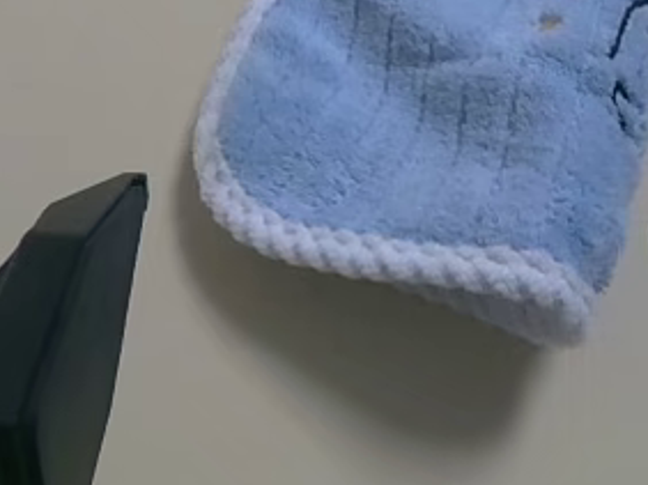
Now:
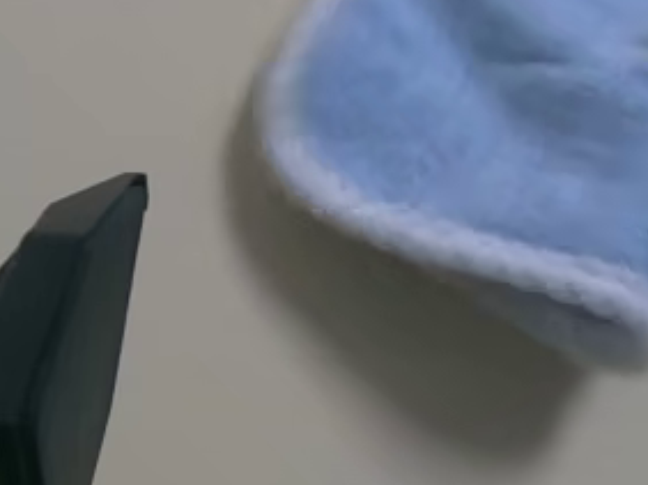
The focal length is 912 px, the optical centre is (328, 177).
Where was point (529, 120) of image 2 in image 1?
[438, 120]
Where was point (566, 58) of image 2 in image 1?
[465, 52]
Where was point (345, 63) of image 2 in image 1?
[261, 98]
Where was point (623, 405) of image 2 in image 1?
[574, 372]
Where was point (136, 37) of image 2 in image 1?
[70, 110]
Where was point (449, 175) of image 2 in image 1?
[368, 188]
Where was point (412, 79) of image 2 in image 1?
[326, 100]
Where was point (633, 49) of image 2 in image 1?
[529, 30]
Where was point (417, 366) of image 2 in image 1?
[373, 371]
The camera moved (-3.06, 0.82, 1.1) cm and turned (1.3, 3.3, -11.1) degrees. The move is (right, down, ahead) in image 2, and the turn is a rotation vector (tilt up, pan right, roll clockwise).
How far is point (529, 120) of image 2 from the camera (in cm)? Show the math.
Same point in image 1: (438, 120)
Lens distortion: small
With the camera's turn undone = (438, 120) rotated by (-1.3, -3.3, 11.1) degrees = (392, 158)
Parallax in x = 392 - 529 = -137 px
Pixels from centre = 392 - 328 = 64 px
Depth = (focal length * move right - pixels from centre * move ahead) / parallax = (912 * (-3.06) - 64 * 1.1) / (-137) = (-2790.72 - 70.4) / (-137) = -2861.12 / (-137) = 20.9 cm
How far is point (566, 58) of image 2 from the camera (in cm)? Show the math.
Same point in image 1: (465, 52)
Lens distortion: small
With the camera's turn undone = (465, 52) rotated by (-1.3, -3.3, 11.1) degrees = (431, 97)
Parallax in x = 431 - 566 = -135 px
Pixels from centre = 431 - 328 = 103 px
Depth = (focal length * move right - pixels from centre * move ahead) / parallax = (912 * (-3.06) - 103 * 1.1) / (-135) = (-2790.72 - 113.3) / (-135) = -2904.02 / (-135) = 21.5 cm
